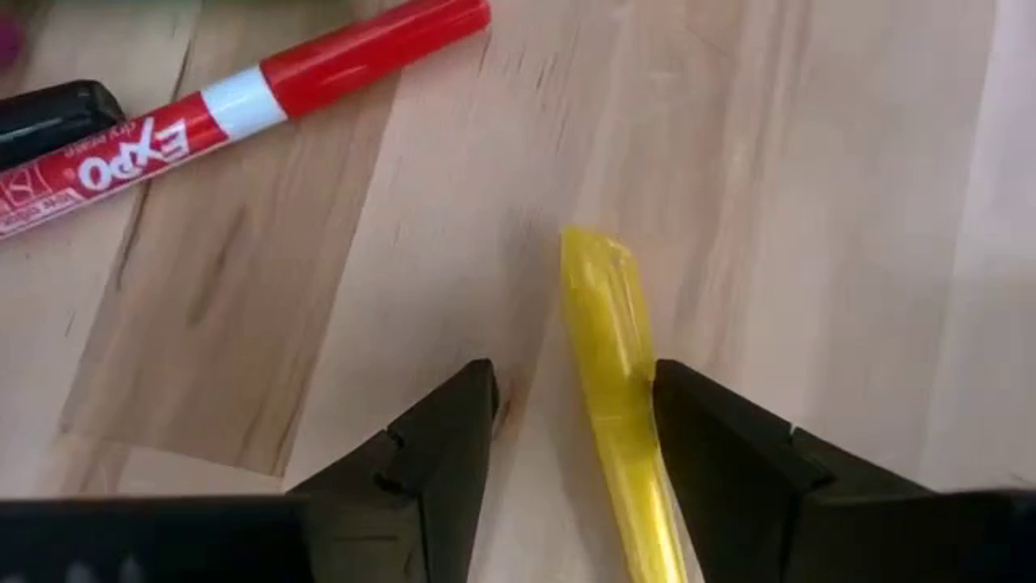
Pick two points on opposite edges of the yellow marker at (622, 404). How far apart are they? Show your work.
True size ~ 1.2 cm
Edge pixels: (586, 412), (653, 399)
Size in the image = sqrt((653 - 586)**2 + (412 - 399)**2) = 68 px
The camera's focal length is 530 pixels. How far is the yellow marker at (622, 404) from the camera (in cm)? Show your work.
Distance = focal length * true size / size in the image = 530 * 1.2 / 68 = 9.4 cm
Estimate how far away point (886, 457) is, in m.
0.097
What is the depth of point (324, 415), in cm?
8.8
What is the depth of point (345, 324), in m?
0.087
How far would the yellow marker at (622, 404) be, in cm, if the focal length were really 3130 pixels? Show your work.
Distance = focal length * true size / size in the image = 3130 * 1.2 / 68 = 55.2 cm
